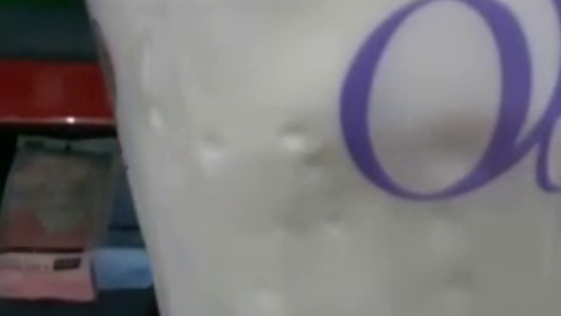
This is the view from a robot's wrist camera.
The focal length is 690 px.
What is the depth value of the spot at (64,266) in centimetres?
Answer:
about 81.8 cm
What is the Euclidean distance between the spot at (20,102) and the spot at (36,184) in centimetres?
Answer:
about 45.6 cm
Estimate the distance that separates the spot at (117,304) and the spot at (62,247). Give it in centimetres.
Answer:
about 9.2 cm
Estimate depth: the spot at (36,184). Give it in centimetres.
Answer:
about 87.7 cm
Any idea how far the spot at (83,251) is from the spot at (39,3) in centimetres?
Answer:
about 41.3 cm
